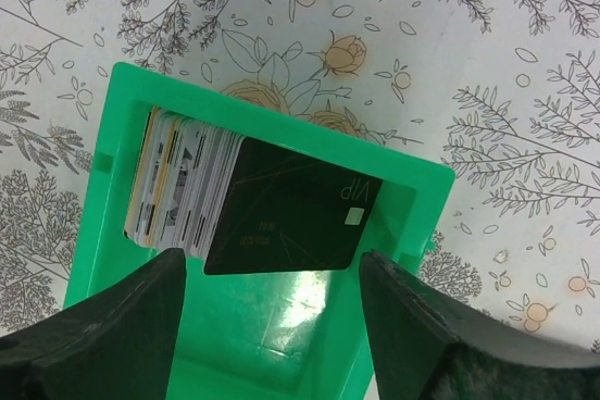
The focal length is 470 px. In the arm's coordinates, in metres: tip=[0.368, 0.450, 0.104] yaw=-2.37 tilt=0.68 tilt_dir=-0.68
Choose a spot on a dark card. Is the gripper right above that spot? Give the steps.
Dark card: at (297, 208)
Where the gripper would land: (281, 227)
Gap right in the image ≈ 0.006 m
Gap up in the image ≈ 0.007 m
Image right, in the arm's axes = (cos(yaw), sin(yaw)) = (cos(-2.37), sin(-2.37)) = (-0.717, -0.697)
Image up, in the arm's axes = (-sin(yaw), cos(yaw)) = (0.697, -0.717)
Move = gap right × image right + gap up × image up = 0.006 × (-0.717, -0.697) + 0.007 × (0.697, -0.717) = (0.001, -0.009) m
New position = tip + move = (0.368, 0.450) + (0.001, -0.009) = (0.369, 0.441) m
Length of the move = √(0.001² + (-0.009)²) = 0.009 m
Lined up (within 0.02 m)? 0.009 < 0.02, so yes
